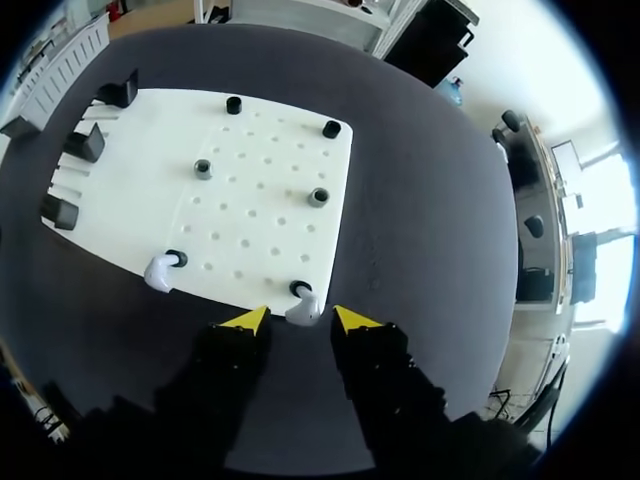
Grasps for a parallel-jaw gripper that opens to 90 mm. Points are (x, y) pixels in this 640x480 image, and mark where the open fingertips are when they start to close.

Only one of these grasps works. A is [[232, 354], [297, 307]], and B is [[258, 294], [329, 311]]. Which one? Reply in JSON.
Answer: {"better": "B", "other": "finger_hits_object"}

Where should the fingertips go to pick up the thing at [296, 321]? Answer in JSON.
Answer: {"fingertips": [[266, 291], [325, 303]]}

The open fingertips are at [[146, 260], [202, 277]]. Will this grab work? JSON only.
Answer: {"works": true}

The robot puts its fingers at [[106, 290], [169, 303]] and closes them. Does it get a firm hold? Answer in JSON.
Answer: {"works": false, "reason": "finger_hits_object"}

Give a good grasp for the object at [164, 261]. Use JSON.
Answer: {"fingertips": [[147, 262], [199, 275]]}

